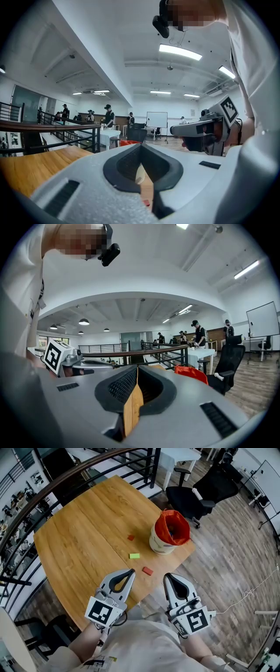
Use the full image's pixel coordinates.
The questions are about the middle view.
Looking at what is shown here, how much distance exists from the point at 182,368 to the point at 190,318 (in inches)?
228.20

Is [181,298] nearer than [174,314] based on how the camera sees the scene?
Yes

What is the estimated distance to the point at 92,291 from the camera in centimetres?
110.4

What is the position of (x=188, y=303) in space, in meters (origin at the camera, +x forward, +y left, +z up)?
(3.619, -3.375, 2.033)

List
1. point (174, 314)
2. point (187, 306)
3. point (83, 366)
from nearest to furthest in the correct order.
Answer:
point (83, 366) → point (187, 306) → point (174, 314)

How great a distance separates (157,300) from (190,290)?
8.005ft

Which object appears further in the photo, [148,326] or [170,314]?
[148,326]

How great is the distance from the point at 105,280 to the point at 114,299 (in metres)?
2.438

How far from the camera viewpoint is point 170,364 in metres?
2.227

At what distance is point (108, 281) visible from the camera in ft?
3.826

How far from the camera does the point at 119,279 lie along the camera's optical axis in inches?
47.10

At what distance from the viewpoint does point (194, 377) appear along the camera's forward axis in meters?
0.256

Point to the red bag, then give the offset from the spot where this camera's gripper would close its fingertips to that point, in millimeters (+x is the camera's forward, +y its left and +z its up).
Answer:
[191, 374], offset (169, -301, -169)

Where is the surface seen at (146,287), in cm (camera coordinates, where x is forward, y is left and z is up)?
(123.9, -17.0, 98.7)

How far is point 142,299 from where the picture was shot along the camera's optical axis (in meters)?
2.617

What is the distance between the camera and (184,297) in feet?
4.458

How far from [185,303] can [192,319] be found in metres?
1.483

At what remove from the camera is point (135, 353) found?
112.8 centimetres
